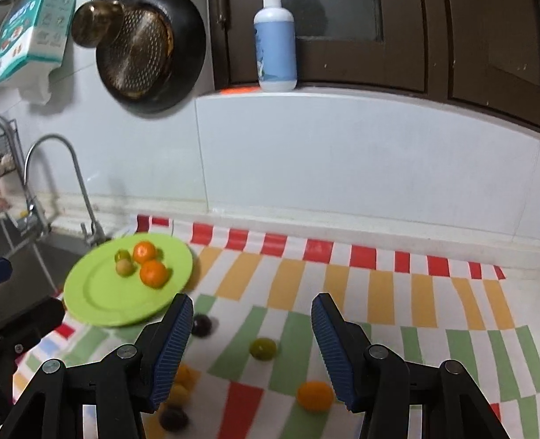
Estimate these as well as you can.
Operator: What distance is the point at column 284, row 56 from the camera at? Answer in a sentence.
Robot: That's 34.1 centimeters.
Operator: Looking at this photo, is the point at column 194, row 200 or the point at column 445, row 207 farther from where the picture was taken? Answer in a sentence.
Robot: The point at column 194, row 200, it's more distant.
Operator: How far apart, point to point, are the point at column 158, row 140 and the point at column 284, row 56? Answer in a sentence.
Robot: They're about 26.1 centimeters apart.
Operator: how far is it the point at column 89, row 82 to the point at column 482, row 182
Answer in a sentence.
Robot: They're about 73.6 centimeters apart.
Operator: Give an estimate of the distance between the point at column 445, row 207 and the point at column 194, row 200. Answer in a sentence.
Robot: That's roughly 43.9 centimeters.
